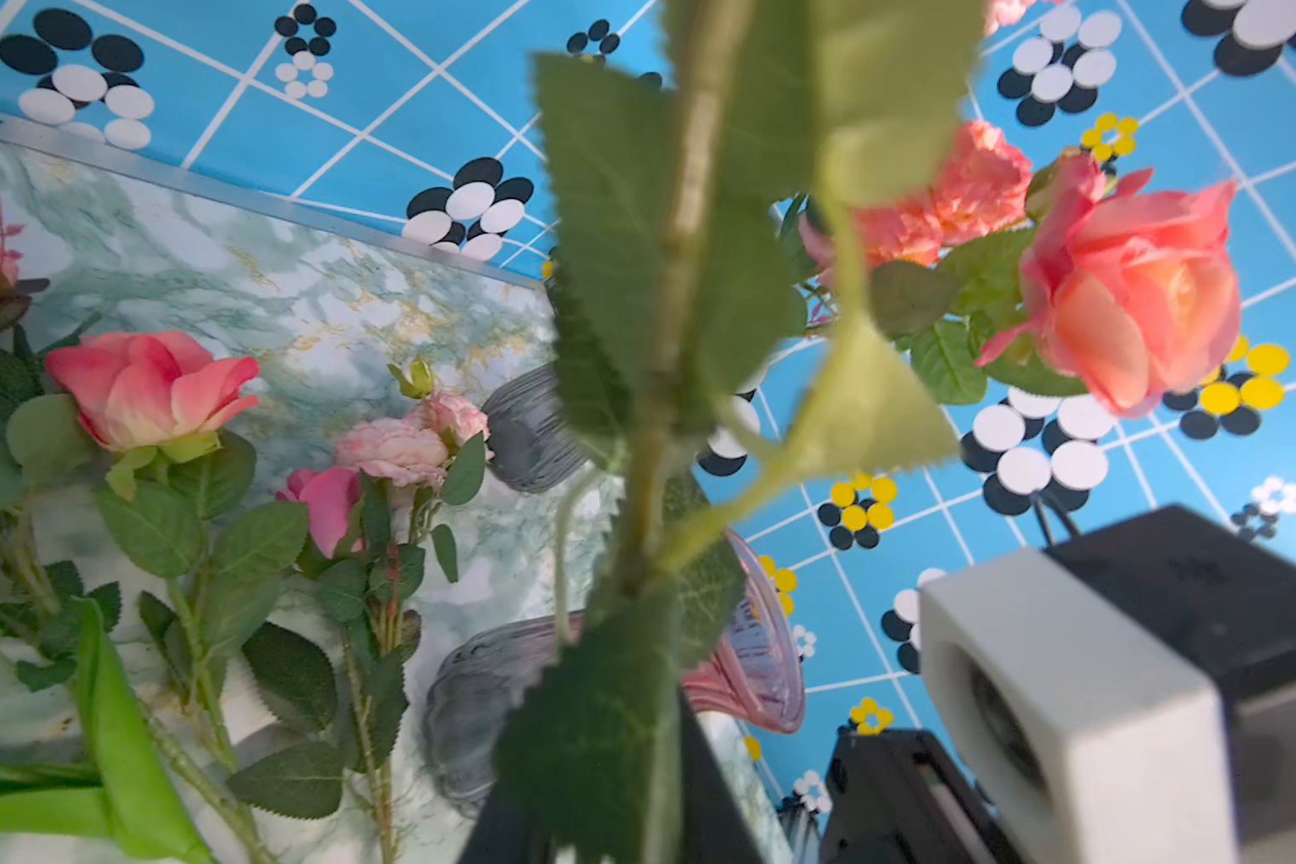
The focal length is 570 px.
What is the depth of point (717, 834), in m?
0.063
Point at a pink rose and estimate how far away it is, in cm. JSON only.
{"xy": [1132, 295], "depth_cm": 19.1}
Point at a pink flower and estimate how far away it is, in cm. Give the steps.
Position in the image: (151, 387)
Endpoints: (147, 335), (164, 444)
Apparent span = √((164 − 147)² + (444 − 335)²) = 110 px
Actual span ≈ 5.1 cm
Depth = focal length × actual span ÷ apparent span = 570 × 5.1 ÷ 110 = 26.4 cm
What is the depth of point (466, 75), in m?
0.492
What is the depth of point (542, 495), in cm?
58.6
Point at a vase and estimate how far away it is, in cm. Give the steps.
Position in the image: (534, 447)
Endpoints: (507, 382), (549, 487)
Apparent span = √((549 − 507)² + (487 − 382)²) = 113 px
Actual span ≈ 10.3 cm
Depth = focal length × actual span ÷ apparent span = 570 × 10.3 ÷ 113 = 52.0 cm
